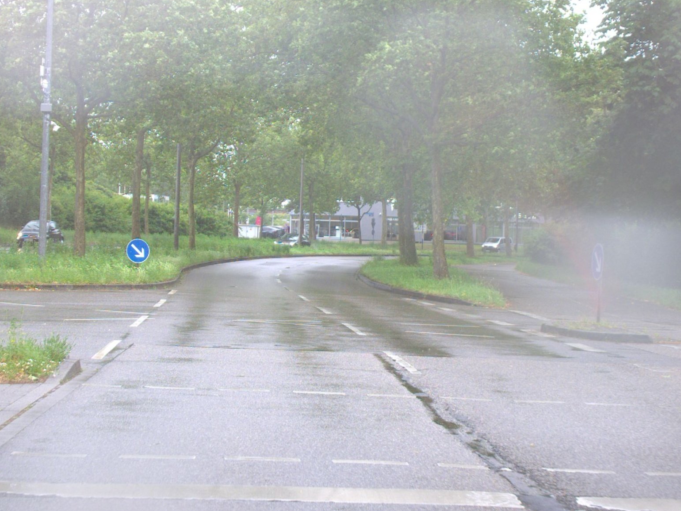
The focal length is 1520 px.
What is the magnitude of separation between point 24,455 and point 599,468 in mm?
3911

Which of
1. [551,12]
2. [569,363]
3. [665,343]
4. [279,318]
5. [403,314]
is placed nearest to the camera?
[569,363]

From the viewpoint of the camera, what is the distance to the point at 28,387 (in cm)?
1394

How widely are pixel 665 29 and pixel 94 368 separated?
36079 millimetres

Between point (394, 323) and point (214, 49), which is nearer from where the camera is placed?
point (394, 323)

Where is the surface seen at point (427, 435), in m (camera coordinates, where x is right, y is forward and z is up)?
(0.67, 11.72, -1.38)

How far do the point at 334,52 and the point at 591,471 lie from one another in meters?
37.3

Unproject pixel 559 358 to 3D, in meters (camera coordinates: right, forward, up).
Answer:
(2.88, 19.98, -1.34)

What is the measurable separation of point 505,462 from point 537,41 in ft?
117

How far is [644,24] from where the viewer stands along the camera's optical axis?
155 ft

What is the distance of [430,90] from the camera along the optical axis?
50253 mm

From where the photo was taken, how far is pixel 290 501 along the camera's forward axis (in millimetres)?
8650

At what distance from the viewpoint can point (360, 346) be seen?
66.8 ft

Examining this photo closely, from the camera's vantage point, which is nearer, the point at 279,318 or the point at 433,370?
the point at 433,370

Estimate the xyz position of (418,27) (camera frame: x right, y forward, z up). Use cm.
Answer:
(223, 4337, 647)

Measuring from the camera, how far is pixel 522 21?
42277 mm

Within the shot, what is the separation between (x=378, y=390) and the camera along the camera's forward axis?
1498cm

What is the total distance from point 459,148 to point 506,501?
143ft

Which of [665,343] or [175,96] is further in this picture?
[175,96]

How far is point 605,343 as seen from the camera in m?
23.2

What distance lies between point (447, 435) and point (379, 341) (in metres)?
9.26

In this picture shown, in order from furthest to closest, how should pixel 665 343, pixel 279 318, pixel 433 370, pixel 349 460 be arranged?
pixel 279 318 → pixel 665 343 → pixel 433 370 → pixel 349 460

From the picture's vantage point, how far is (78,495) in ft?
28.6
